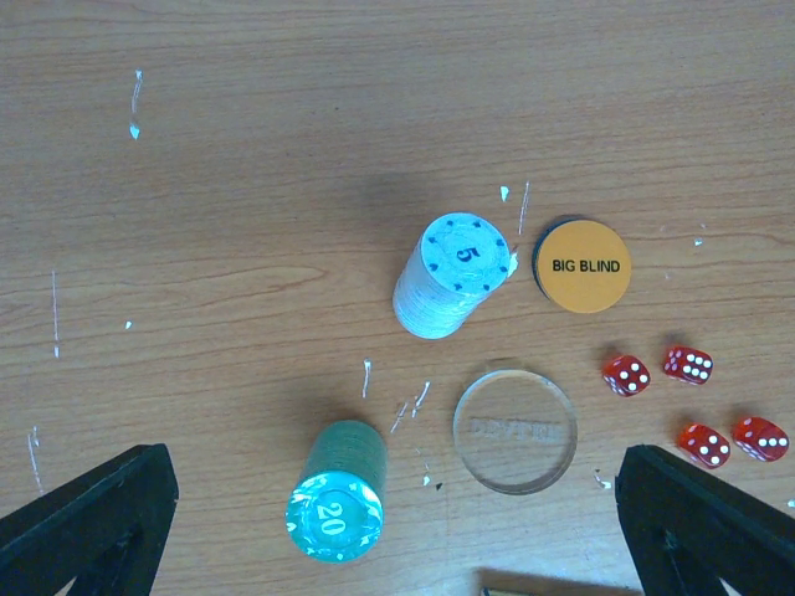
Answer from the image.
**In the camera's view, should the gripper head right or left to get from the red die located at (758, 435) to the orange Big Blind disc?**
Left.

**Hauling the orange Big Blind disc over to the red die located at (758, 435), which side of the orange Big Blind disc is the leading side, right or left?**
Right.

